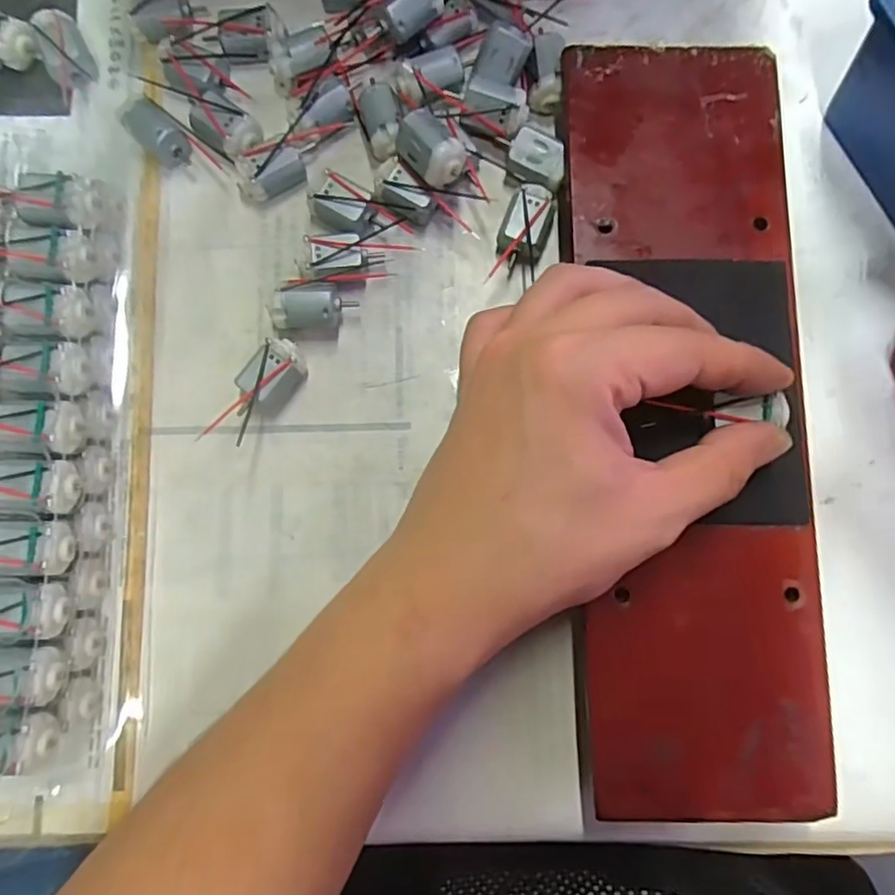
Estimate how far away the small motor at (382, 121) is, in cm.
27.0
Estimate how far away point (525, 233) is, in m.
0.26
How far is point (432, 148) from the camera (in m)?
0.24
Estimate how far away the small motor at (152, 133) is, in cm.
26.9
